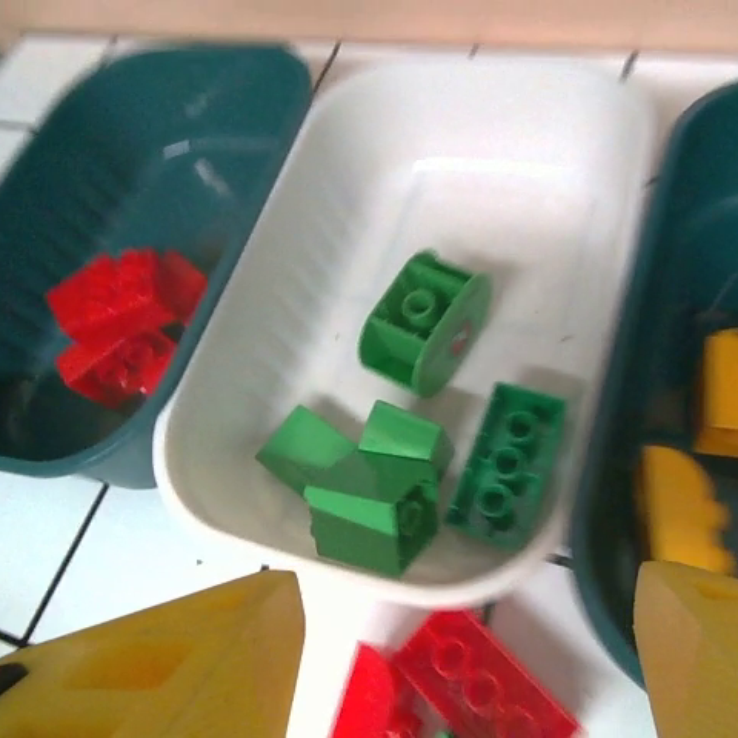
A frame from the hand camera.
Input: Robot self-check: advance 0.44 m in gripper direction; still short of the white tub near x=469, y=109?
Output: no
